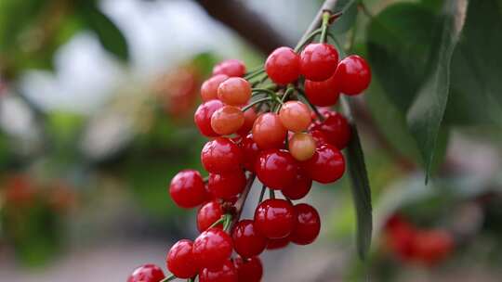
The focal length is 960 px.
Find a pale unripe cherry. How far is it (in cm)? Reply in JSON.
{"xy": [234, 91], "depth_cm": 41.2}
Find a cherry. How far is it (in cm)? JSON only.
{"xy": [325, 164], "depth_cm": 41.2}
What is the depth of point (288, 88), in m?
0.42
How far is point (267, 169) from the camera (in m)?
0.40
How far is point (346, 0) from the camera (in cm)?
45.5
